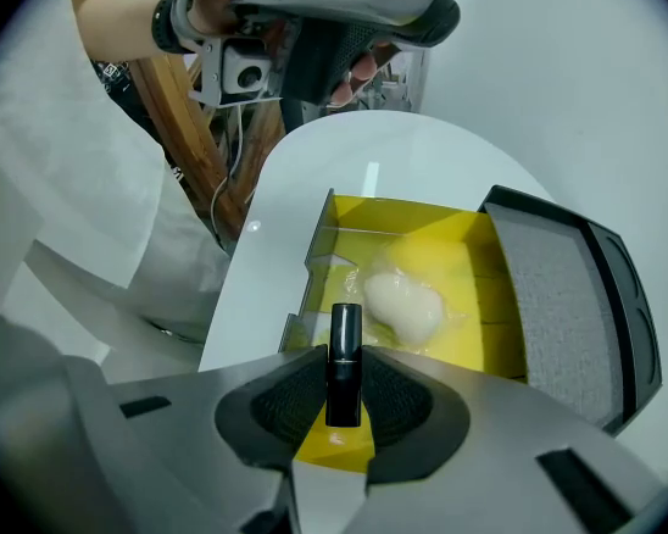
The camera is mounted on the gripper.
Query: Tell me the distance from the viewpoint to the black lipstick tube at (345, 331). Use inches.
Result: The camera is 4.7 in from the black lipstick tube at (345, 331).
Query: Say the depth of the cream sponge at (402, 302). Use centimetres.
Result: Looks like 11.0 cm.
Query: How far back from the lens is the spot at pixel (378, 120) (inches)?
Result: Around 14.7 in.
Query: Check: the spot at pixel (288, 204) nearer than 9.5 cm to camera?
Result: Nope.
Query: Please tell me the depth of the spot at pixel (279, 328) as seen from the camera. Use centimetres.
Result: I'd estimate 15.5 cm.
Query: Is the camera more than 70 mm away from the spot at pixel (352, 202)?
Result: Yep.
